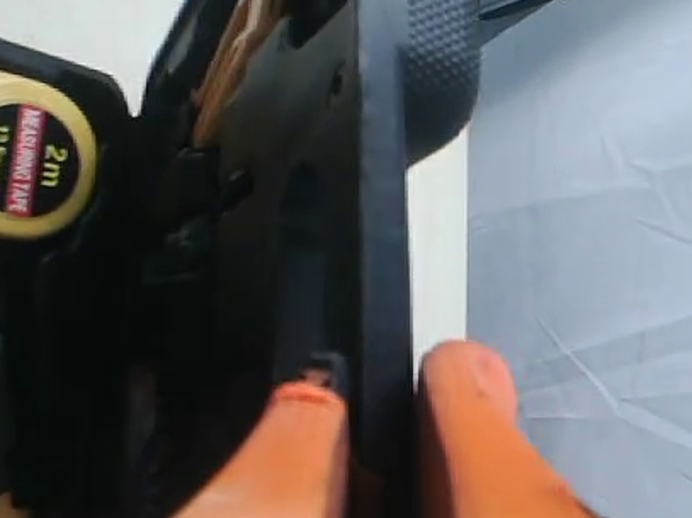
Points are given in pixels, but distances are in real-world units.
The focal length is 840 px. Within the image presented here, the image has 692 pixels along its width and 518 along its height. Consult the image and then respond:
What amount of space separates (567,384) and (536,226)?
0.127 m

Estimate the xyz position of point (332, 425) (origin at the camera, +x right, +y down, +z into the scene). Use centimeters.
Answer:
(-0.1, 1.8, 9.6)

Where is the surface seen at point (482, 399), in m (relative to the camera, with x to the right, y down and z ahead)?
(0.016, 0.017, 0.101)

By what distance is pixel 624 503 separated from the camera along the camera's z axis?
559mm

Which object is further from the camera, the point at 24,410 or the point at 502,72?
the point at 502,72

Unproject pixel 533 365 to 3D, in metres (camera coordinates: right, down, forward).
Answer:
(0.140, 0.080, 0.632)

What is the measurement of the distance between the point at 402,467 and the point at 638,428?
1.643ft

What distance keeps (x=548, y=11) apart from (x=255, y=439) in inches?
26.98

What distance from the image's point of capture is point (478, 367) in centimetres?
11.1

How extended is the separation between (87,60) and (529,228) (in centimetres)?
40.1

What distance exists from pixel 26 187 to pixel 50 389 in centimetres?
7.2

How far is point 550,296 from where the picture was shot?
2.089 feet

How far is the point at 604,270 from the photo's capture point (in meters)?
0.610

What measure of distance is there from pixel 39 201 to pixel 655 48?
491 millimetres

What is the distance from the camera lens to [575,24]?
0.685 meters

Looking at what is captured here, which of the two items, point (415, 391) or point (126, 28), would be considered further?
point (126, 28)

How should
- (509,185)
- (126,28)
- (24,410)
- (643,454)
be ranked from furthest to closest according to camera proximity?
(509,185), (643,454), (126,28), (24,410)

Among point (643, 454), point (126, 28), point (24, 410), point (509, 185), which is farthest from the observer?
point (509, 185)

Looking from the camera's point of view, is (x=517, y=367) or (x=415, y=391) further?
(x=517, y=367)

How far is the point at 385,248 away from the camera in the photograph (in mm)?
114

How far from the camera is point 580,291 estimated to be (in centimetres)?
61.9

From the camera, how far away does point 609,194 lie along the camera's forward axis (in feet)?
2.039

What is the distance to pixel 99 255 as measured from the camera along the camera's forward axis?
12.42 inches
